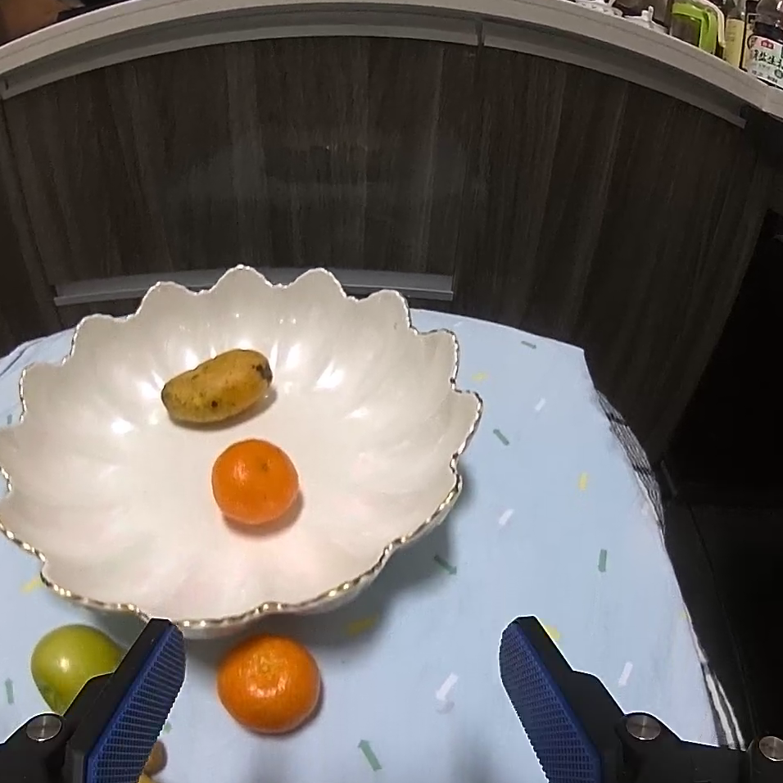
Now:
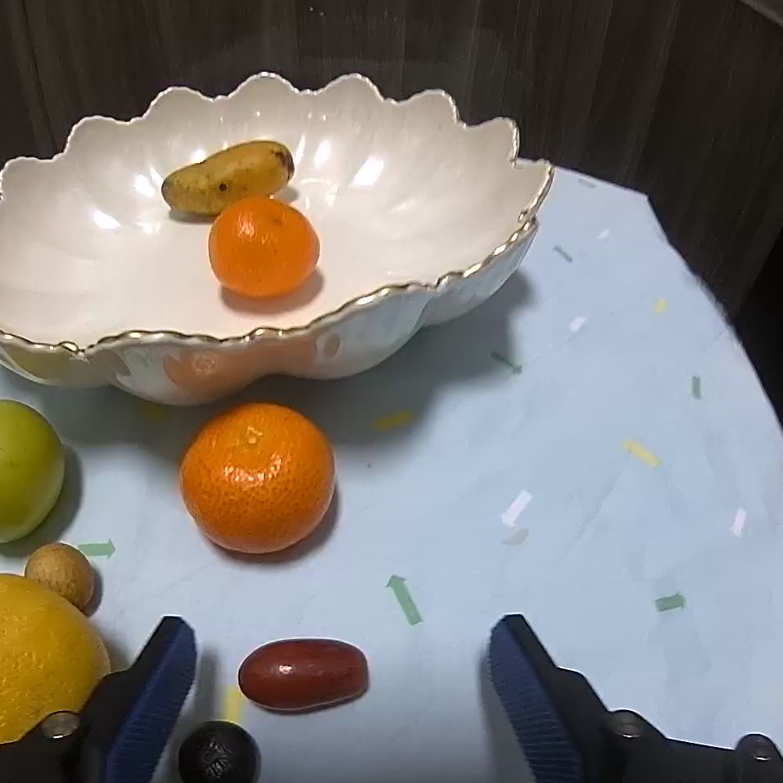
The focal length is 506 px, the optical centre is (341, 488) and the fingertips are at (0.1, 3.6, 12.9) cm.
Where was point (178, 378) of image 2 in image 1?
[212, 633]
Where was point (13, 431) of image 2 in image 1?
[90, 652]
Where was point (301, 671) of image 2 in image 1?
out of view
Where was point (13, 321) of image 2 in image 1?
[62, 545]
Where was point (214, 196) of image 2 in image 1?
[208, 411]
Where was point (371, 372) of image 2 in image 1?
[343, 605]
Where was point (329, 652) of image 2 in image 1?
out of view
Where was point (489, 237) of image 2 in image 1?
[432, 458]
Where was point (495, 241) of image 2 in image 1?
[436, 468]
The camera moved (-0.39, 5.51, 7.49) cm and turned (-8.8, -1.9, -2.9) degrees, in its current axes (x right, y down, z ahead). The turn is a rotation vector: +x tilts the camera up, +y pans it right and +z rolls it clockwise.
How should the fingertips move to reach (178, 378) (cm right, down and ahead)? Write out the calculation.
Match in image 1: (212, 633)
Lens distortion: too large to triangulate
Depth ≈ 13.2 cm
Right of the camera ≈ -4.5 cm
Down from the camera ≈ -3.0 cm
Offset = (right, down, depth) - fingertips = (-4.5, -3.0, 13.2) - (0.1, 3.6, 12.9) = (-4.6, -6.6, 0.3) cm
Between the fingers? no
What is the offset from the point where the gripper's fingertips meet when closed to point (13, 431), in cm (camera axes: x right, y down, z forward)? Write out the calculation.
Match in image 1: (90, 652)
Lens distortion: too large to triangulate
Depth ≈ 13.3 cm
Right of the camera ≈ -10.2 cm
Down from the camera ≈ -1.8 cm
Offset = (right, down, depth) - fingertips = (-10.2, -1.8, 13.3) - (0.1, 3.6, 12.9) = (-10.3, -5.4, 0.4) cm
Between the fingers? no
